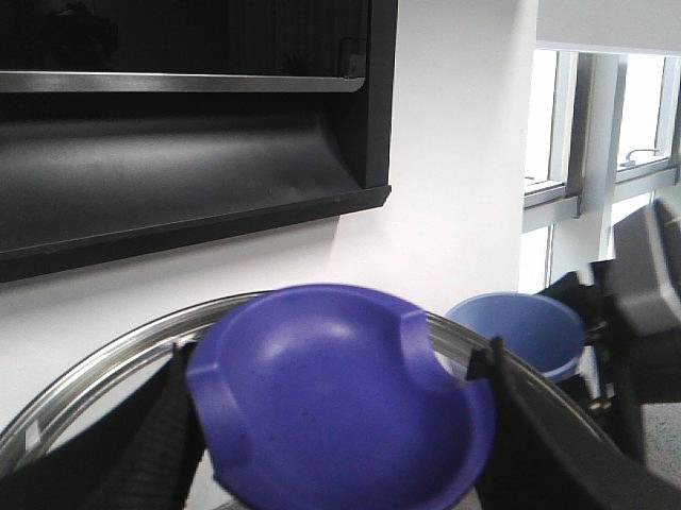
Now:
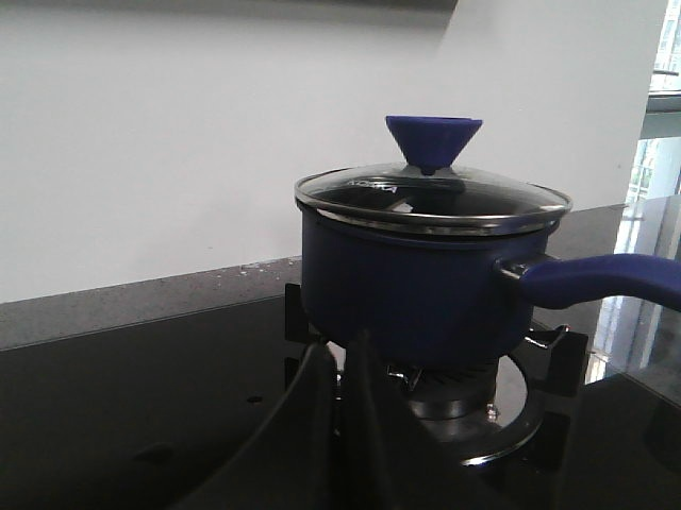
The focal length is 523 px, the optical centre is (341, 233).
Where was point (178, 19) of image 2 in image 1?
[30, 316]
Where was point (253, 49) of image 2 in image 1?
[128, 319]
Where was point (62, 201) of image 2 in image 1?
out of view
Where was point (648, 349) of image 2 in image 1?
out of view
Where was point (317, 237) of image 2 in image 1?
out of view
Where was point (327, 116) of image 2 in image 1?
hidden
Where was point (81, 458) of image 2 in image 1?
out of view
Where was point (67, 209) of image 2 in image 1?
out of view
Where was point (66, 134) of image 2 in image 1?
out of view
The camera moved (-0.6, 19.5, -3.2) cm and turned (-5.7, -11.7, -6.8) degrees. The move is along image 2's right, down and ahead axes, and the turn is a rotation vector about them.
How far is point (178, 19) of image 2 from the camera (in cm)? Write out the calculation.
In image 1: (30, 316)
Lens distortion: small
With the camera's turn undone = (30, 316) rotated by (5.7, 11.7, 6.8) degrees = (158, 230)
Disparity in y = 230 − 19 = 211 px
Pixels from centre = 230 − 233 = -3 px
Depth = (focal length × move down − pixels from centre × move ahead) ÷ disparity = (523 × 19.5 − (-3) × (-3.2)) ÷ 211 = (10198.5 − 9.6) ÷ 211 = 10188.9 ÷ 211 = 48.3 cm
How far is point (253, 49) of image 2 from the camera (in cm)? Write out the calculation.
In image 1: (128, 319)
Lens distortion: small
With the camera's turn undone = (128, 319) rotated by (5.7, 11.7, 6.8) degrees = (241, 245)
Disparity in y = 245 − 49 = 196 px
Pixels from centre = 245 − 233 = 12 px
Depth = (focal length × move down − pixels from centre × move ahead) ÷ disparity = (523 × 19.5 − 12 × (-3.2)) ÷ 196 = (10198.5 − (-38.4)) ÷ 196 = 10236.9 ÷ 196 = 52.2 cm
